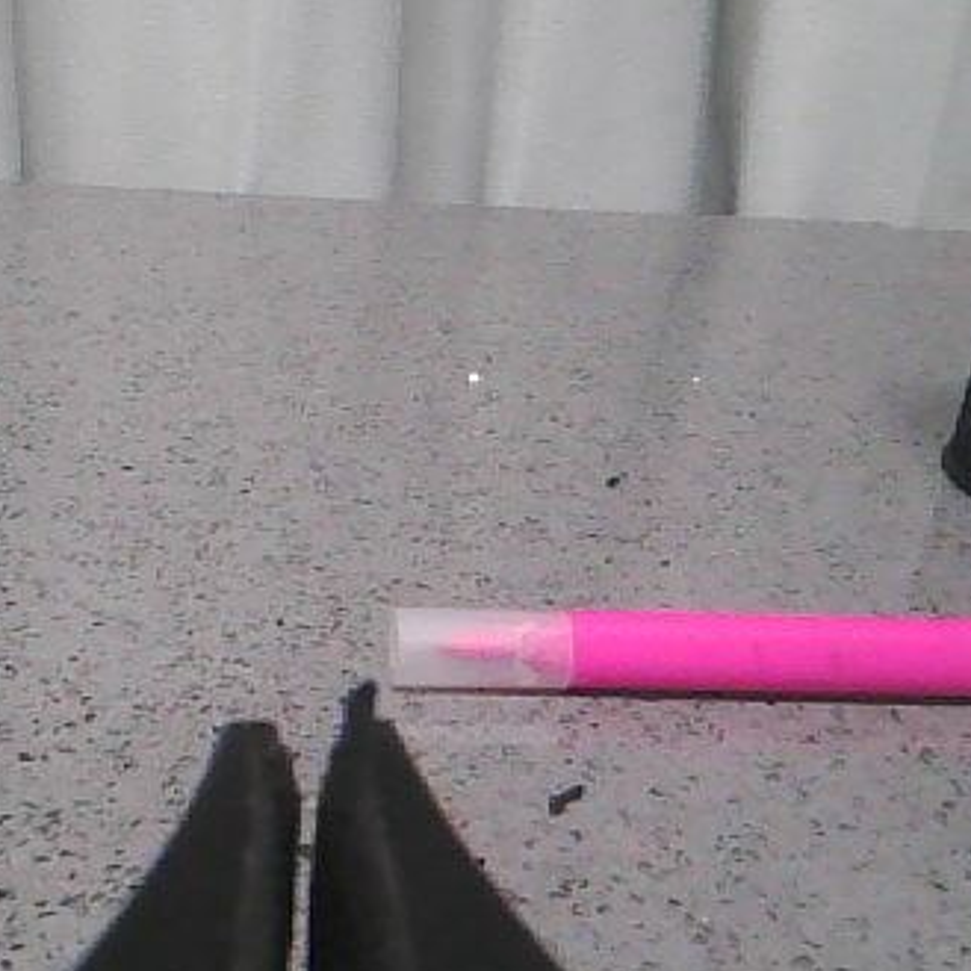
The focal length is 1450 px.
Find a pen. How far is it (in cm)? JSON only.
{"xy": [450, 647], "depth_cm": 28.5}
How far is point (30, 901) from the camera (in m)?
0.227
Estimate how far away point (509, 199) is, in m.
0.640
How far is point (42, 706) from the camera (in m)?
0.273
